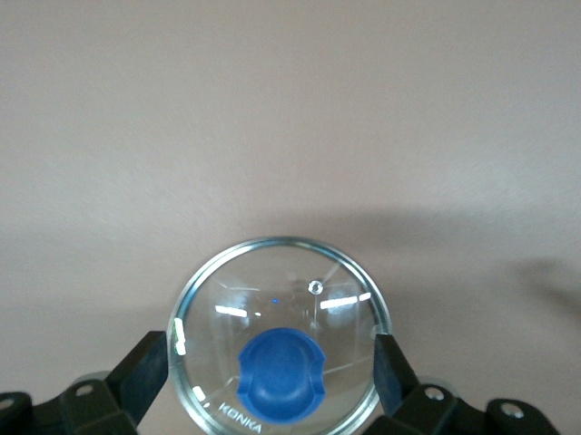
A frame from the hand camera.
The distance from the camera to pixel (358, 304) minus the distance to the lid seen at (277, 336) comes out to 2 inches.
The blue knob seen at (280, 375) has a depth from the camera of 9 inches.
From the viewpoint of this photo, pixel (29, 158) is 11 inches away.
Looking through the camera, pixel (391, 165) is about 11 inches away.
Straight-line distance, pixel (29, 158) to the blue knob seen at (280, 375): 10 inches.
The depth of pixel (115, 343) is 11 inches.
